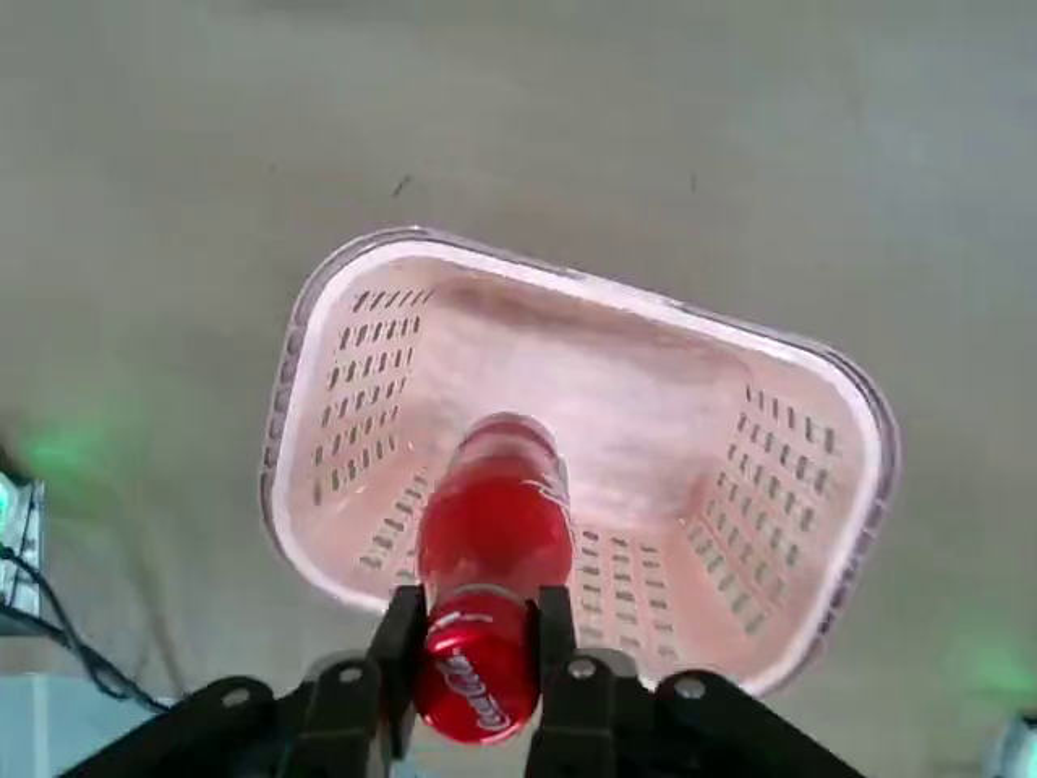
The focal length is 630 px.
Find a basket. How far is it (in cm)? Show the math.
Position in the image: (310, 365)
Opposite edges: (275, 386), (865, 549)
Size in pixels = √((865 − 275)² + (549 − 386)²) = 612 px
Real size ≈ 30.4 cm
Distance = focal length × real size ÷ size in pixels = 630 × 30.4 ÷ 612 = 31.3 cm
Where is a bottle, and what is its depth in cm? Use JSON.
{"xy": [491, 553], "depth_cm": 16.6}
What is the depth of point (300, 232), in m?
0.468
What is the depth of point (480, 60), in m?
0.424
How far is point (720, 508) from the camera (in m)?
0.456
